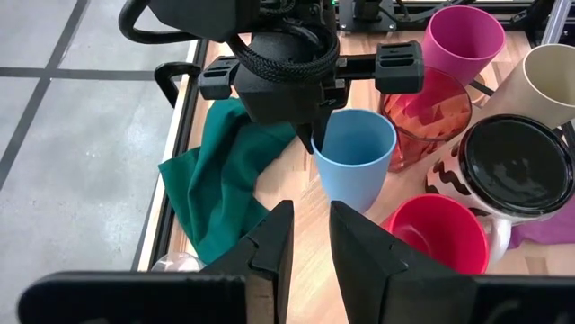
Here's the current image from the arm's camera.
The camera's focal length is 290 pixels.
Would pushing the tan wooden cup at (x=534, y=94) to the left, as seen from the camera, move it toward the blue cup at (x=354, y=157)? yes
If the gripper ignored the item closer to the image's bottom edge, which of the tan wooden cup at (x=534, y=94) or the blue cup at (x=354, y=157) would it pick? the tan wooden cup
Placing a thin print of this photo face down on a lightbox and looking down through the paper, which side would the tan wooden cup at (x=534, y=94) appear on: right or left? left
